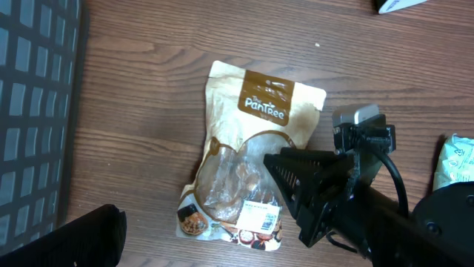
The estimated width of the white sticker at pixel <259, 213> is 4.8 cm.
The distance from the camera to the packet at pixel <264, 107> is 31.6 cm.
The estimated depth of the white sticker at pixel <259, 213> from the camera is 30.0 cm.
